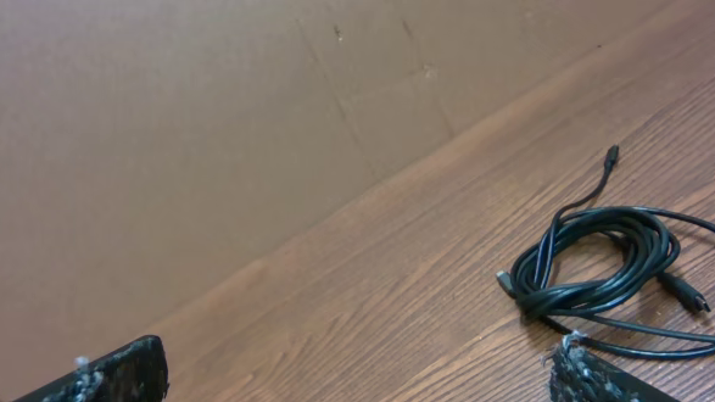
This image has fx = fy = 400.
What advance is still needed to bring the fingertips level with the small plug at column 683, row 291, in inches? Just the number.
5.2
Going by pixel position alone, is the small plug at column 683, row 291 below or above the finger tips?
above
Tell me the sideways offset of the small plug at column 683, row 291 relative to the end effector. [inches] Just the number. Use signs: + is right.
8.0
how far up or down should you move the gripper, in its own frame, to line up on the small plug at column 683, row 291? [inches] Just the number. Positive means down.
3.0
